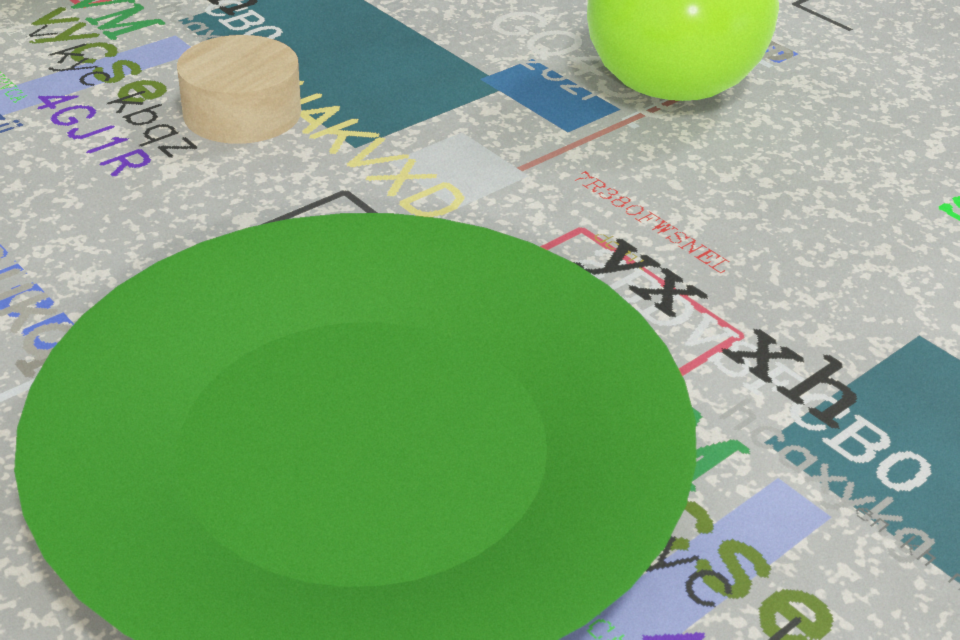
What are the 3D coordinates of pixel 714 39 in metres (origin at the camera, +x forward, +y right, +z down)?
(0.442, 0.082, -0.098)

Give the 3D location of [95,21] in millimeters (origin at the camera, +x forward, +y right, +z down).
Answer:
(514, -156, -121)

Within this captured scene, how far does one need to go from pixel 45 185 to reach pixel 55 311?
68 mm

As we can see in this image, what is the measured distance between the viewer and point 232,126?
0.44 m

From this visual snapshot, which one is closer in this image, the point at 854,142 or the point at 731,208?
the point at 731,208

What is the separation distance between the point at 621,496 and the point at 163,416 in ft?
0.40

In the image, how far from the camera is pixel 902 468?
1.105 feet

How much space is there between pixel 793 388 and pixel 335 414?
0.13m

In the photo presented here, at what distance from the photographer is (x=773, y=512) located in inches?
12.72

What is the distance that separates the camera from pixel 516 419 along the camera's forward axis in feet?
1.11

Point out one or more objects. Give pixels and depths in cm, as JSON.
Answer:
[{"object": "plate", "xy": [356, 439], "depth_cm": 33.2}]

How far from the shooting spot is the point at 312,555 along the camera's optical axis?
301 mm

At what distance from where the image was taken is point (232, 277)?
1.206 feet

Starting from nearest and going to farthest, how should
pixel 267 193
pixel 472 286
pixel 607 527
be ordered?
pixel 607 527 < pixel 472 286 < pixel 267 193

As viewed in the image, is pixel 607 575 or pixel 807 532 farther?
pixel 807 532

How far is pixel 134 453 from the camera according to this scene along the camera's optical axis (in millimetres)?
318

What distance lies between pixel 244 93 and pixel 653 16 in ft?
0.47

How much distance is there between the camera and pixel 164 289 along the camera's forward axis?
359 millimetres
